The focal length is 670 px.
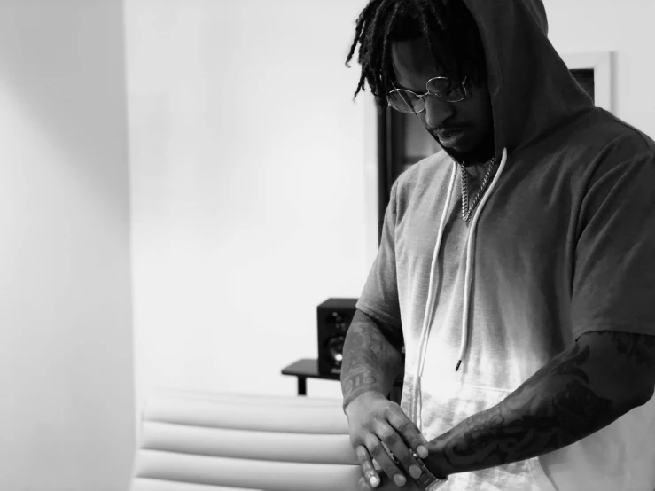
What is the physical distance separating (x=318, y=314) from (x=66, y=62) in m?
1.45

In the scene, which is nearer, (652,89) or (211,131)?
(652,89)

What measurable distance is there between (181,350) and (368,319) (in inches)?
83.4

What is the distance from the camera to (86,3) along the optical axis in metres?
2.83

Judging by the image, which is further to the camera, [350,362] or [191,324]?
[191,324]

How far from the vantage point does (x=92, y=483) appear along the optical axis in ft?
9.57

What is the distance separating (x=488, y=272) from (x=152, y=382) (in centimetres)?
257

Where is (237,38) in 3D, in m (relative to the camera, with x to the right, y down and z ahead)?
(-0.39, -0.89, 2.88)

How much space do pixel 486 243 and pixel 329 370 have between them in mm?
1578

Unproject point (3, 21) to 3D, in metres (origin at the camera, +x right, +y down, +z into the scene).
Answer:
(-1.18, -0.82, 2.44)

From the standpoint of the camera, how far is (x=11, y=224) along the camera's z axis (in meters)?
2.46

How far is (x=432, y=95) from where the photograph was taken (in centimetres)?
92

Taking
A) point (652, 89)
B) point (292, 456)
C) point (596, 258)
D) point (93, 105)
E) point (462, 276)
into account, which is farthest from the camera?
point (93, 105)

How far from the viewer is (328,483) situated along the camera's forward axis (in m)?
1.25

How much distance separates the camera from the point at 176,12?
2967 mm

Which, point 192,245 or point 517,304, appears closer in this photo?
point 517,304

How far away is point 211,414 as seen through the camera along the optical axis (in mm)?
1361

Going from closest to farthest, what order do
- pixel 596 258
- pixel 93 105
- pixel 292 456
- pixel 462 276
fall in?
pixel 596 258, pixel 462 276, pixel 292 456, pixel 93 105

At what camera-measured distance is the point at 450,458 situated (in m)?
0.87

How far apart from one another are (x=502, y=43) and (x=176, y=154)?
7.63ft

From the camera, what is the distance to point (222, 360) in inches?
120

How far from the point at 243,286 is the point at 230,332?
9.0 inches

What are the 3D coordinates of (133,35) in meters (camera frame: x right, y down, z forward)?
(-0.88, -0.96, 3.04)
